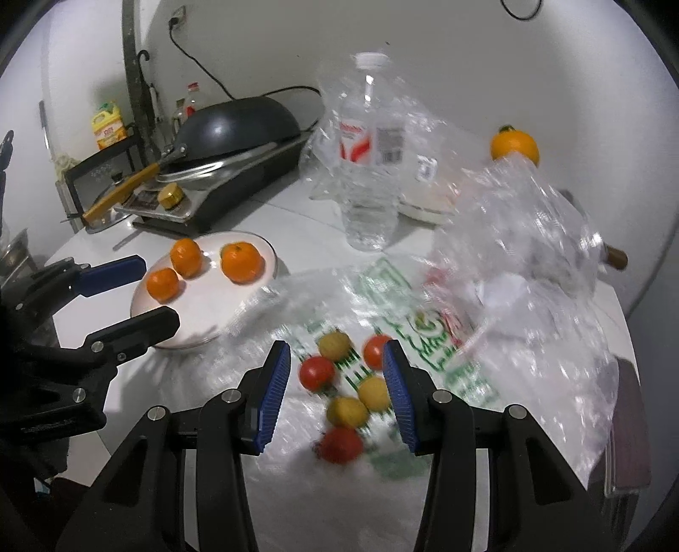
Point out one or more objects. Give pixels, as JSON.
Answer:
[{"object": "rack", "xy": [133, 76]}]

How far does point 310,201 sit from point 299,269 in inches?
7.04

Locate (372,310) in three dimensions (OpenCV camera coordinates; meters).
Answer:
(0.034, 0.030, 0.236)

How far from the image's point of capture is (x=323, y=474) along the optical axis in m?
0.138

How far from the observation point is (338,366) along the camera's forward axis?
0.203 meters

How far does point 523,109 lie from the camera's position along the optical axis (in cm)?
33.7

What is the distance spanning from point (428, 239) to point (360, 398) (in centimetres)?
23.7

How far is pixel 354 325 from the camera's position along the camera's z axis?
0.231m

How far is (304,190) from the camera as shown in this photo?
18.45 inches

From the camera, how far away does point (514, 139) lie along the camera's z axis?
1.054ft

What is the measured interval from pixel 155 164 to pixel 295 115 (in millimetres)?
378

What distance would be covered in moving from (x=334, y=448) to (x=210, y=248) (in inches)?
10.85

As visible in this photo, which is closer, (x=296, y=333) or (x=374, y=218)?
(x=296, y=333)

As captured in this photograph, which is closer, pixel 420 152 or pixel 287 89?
pixel 420 152

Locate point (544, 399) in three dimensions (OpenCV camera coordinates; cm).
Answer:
(15.8, 9.2, 13.4)

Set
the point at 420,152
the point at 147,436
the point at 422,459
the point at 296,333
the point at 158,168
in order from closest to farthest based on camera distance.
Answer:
the point at 147,436, the point at 422,459, the point at 296,333, the point at 420,152, the point at 158,168

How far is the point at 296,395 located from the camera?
0.605 ft

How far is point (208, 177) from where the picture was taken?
363mm
